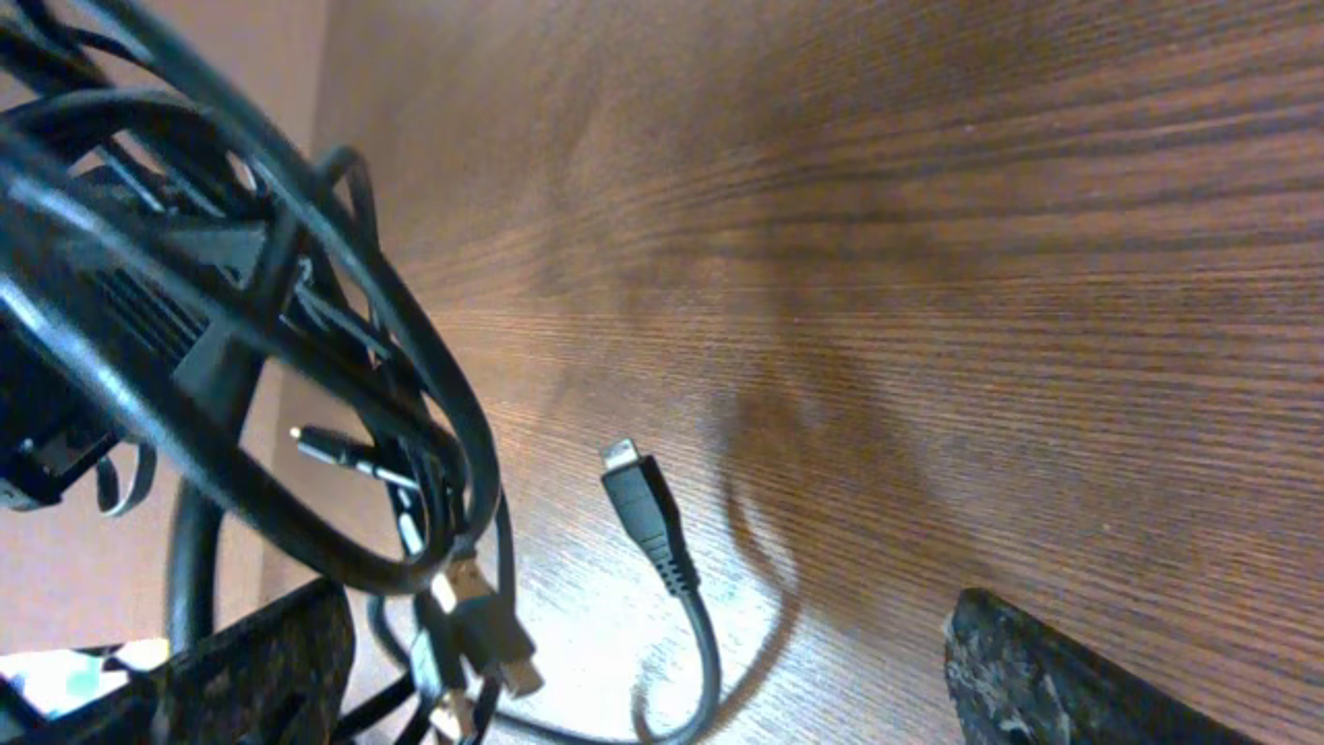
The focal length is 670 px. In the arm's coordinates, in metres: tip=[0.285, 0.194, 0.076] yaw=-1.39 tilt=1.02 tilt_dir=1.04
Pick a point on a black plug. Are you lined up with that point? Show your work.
Black plug: pixel (658, 528)
Going straight down, the gripper lands at: (964, 569)
Offset right in the image ≈ -0.072 m
Offset up in the image ≈ 0.006 m
Image right, in the arm's axes = (cos(yaw), sin(yaw)) = (cos(-1.39), sin(-1.39)) = (0.180, -0.984)
Image up, in the arm's axes = (-sin(yaw), cos(yaw)) = (0.984, 0.180)
Move = offset right × image right + offset up × image up = -0.072 × (0.180, -0.984) + 0.006 × (0.984, 0.180) = (-0.007, 0.072) m
Goal = tip + move = (0.285, 0.194) + (-0.007, 0.072) = (0.278, 0.266) m
Length of the move = √((-0.007)² + 0.072²) = 0.072 m
Lined up (within 0.02 m)? 0.072 ≥ 0.02, so no
